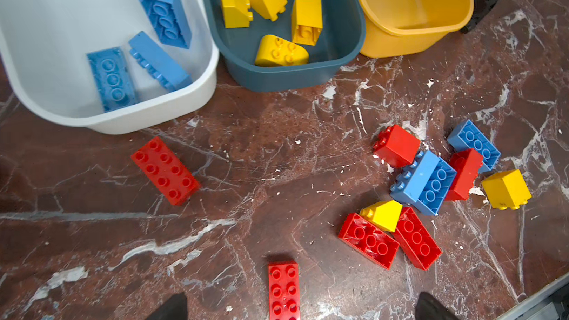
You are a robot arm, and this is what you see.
Input: Is the pixel column number of the yellow sloped lego located at (x=507, y=190) higher than that of the image's centre column?
Output: yes
Input: Which direction should a lid resting on the yellow sloped lego located at (x=507, y=190) be shifted in the image to cover the red lego located at (x=160, y=165) instead, left or right?
Output: left
